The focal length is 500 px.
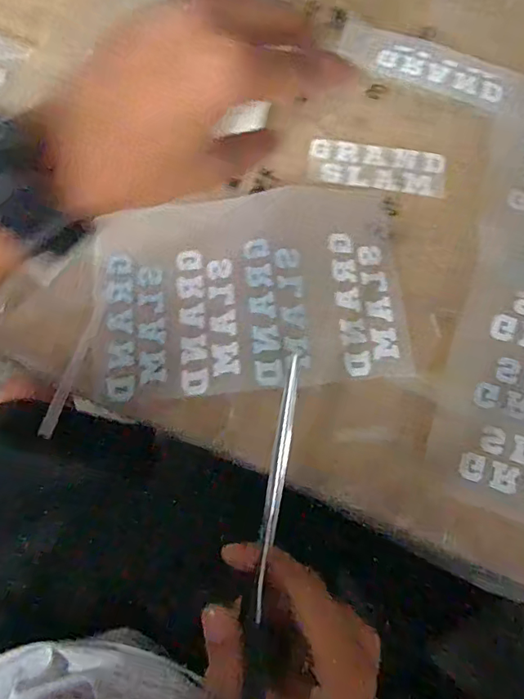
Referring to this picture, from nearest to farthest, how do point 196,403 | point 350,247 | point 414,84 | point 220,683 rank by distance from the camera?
point 220,683 → point 196,403 → point 350,247 → point 414,84

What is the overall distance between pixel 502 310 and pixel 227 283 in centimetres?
16.3

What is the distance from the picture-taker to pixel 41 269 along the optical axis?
0.935ft

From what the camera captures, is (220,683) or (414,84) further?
(414,84)

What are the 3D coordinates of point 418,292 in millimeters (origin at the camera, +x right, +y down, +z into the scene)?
(95, -35, 308)

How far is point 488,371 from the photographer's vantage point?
0.964ft

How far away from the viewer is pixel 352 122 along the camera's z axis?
1.100 ft

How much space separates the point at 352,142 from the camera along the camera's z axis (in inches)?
13.10

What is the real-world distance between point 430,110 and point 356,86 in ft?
0.175

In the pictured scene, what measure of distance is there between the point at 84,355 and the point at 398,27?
320 millimetres

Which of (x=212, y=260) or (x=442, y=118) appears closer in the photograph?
(x=212, y=260)

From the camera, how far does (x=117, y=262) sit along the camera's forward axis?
298mm

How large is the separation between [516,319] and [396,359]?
2.91 inches

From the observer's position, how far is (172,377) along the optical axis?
0.281 metres

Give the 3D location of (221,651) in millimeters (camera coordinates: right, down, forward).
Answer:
(-19, 135, 232)

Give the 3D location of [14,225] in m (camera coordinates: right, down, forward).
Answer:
(-0.099, -0.050, 0.195)

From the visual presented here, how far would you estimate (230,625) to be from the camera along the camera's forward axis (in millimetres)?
235

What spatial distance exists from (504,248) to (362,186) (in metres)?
0.096

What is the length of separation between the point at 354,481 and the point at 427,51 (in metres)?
0.300

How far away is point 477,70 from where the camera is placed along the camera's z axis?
351 mm

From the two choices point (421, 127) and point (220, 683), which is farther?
point (421, 127)

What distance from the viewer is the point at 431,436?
11.27 inches

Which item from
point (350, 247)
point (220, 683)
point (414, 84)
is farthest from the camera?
point (414, 84)
